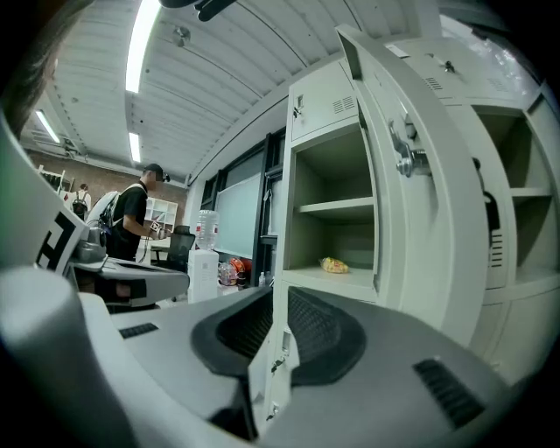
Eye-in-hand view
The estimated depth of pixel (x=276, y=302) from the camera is 37 centimeters.
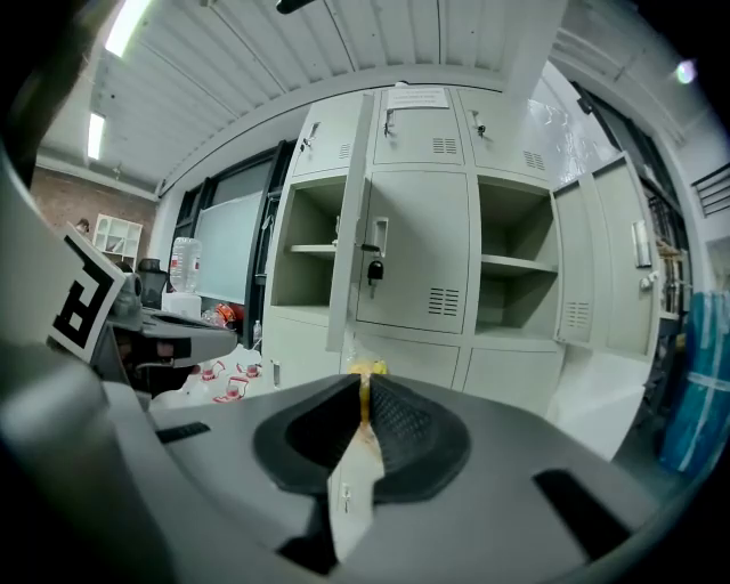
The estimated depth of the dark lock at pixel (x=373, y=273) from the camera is 23 centimeters.
